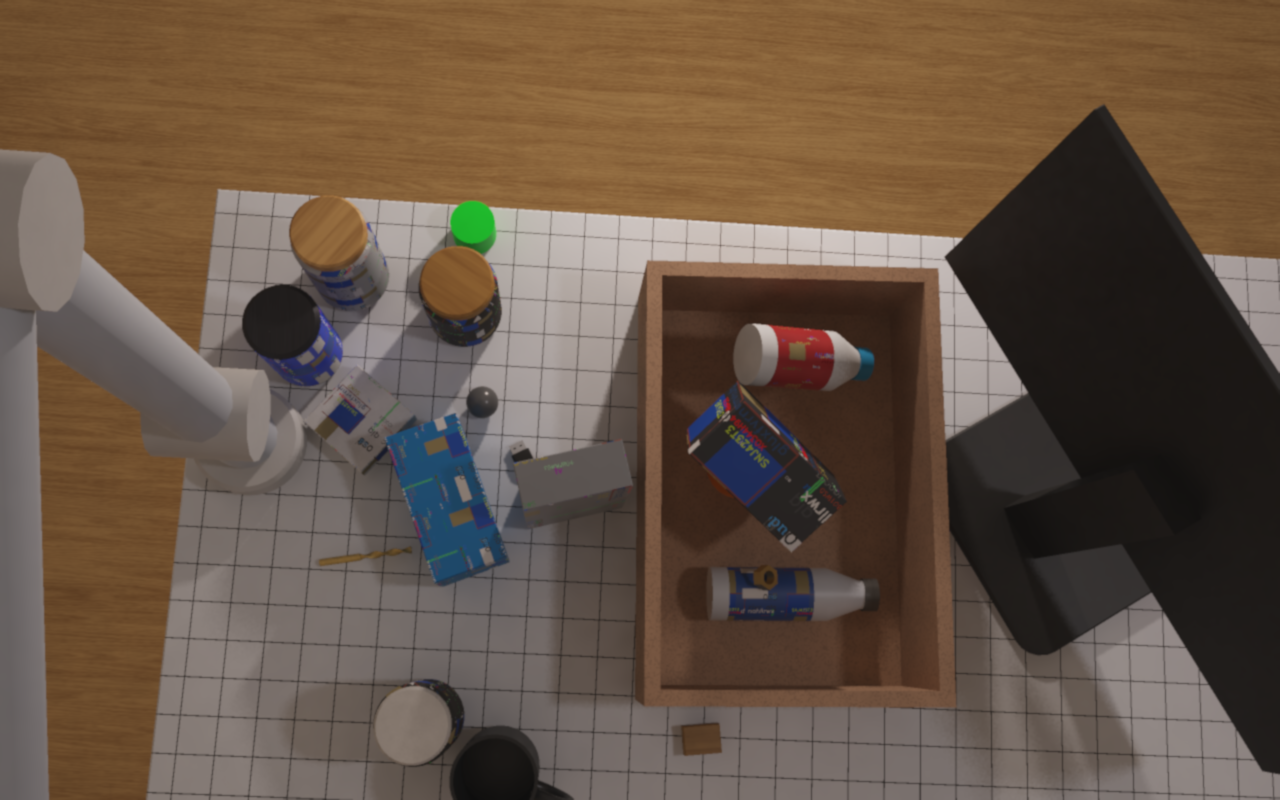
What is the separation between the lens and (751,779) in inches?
44.22

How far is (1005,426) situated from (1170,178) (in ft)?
4.201

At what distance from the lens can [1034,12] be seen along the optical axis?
228.1 cm

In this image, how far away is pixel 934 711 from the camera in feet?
3.759

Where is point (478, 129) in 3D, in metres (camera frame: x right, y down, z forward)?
(-0.282, -0.473, 2.165)

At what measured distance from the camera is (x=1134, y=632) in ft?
3.847

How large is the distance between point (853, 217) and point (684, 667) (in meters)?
1.236

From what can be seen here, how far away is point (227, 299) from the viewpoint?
3.853 feet

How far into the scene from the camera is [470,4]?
7.247 ft

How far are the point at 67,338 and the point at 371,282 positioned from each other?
45.6 cm

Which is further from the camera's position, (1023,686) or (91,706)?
(91,706)

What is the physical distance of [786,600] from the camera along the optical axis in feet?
3.628

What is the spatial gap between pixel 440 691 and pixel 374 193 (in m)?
1.297

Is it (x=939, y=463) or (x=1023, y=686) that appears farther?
(x=1023, y=686)

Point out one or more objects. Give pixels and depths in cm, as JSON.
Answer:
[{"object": "monitor", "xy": [1127, 424], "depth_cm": 94.2}, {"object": "box", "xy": [764, 466], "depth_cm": 102.5}]

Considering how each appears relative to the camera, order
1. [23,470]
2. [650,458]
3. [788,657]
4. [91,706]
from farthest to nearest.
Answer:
[91,706] → [788,657] → [650,458] → [23,470]

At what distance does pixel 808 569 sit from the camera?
3.693 feet

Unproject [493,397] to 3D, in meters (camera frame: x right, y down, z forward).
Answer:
(-0.136, -0.002, 1.148)
